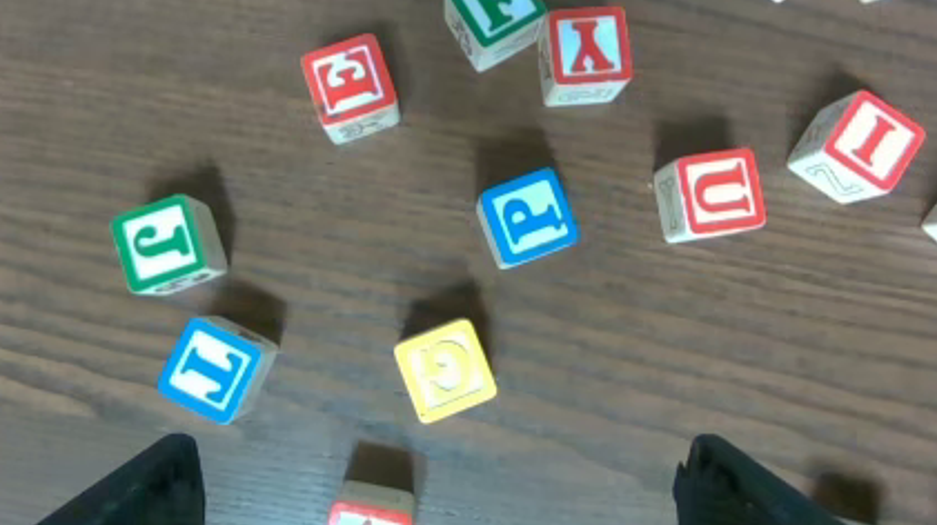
Is the blue-framed cube near <526, 212> on the right-hand or left-hand side of the red-framed cube near <348, 74> in this picture? -> right
In this photo, would you say the yellow cube near <441, 357> is down or up from the red-framed cube near <348, 74>? -> down
in the picture, is the blue-framed cube near <526, 212> down or up relative to the yellow cube near <441, 357>? -> up
